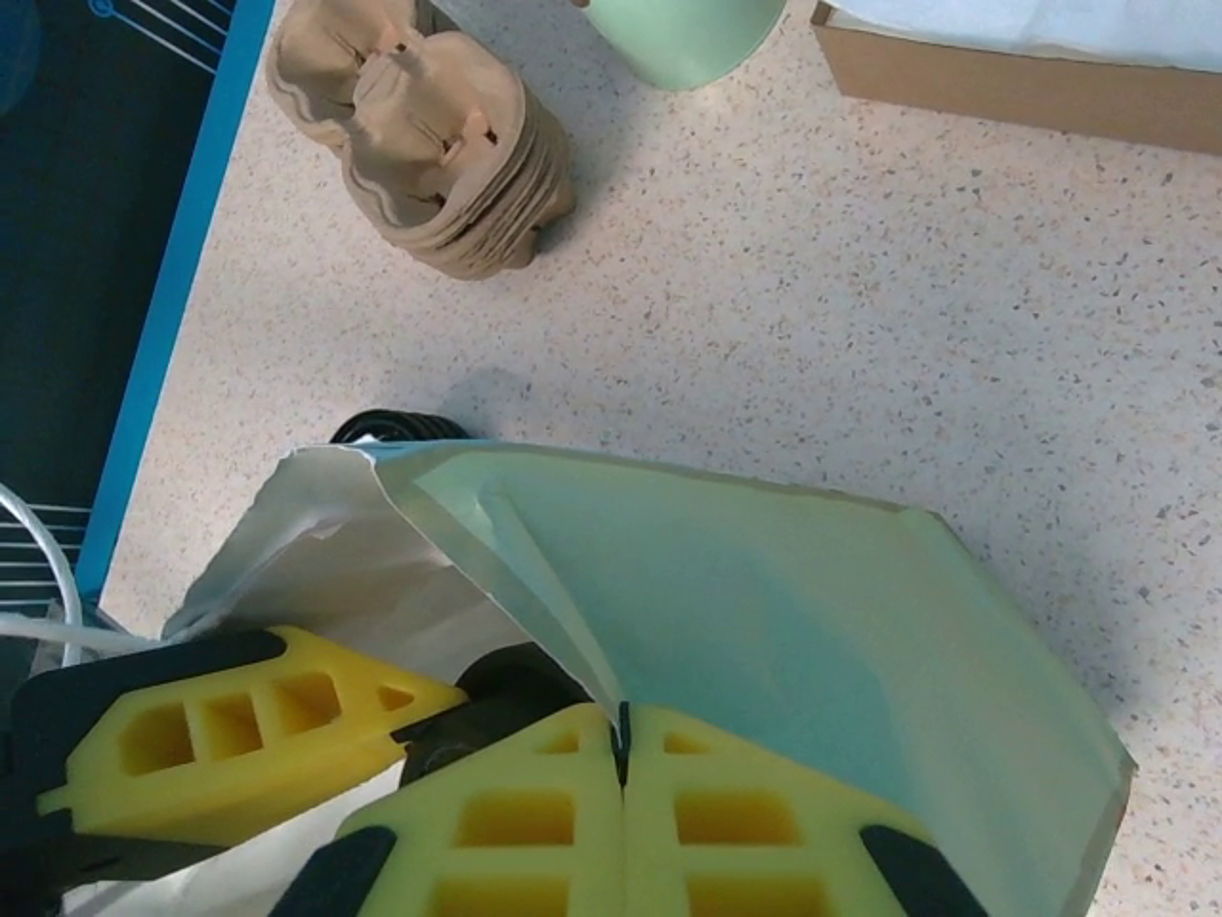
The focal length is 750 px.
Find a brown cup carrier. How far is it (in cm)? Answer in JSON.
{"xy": [451, 153], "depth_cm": 42.5}
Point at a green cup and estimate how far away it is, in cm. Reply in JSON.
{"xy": [676, 42], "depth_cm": 38.3}
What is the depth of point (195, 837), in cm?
12.8
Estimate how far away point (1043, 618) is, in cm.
30.1
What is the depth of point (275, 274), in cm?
58.9
